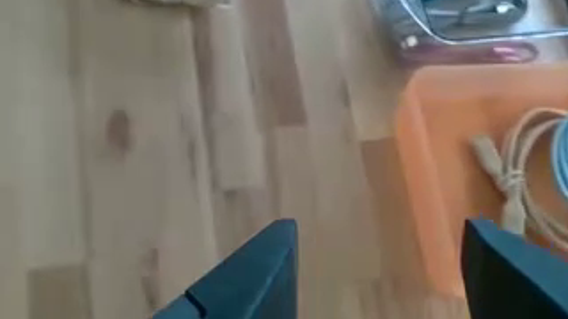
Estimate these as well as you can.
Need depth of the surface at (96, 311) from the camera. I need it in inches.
around 16.8 in
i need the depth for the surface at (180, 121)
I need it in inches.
around 19.1 in
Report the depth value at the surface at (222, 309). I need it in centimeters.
around 7.1 cm
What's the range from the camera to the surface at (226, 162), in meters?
around 0.482 m
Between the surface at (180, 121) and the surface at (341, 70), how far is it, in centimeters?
around 15.5 cm
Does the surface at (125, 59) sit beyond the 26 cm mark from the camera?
yes
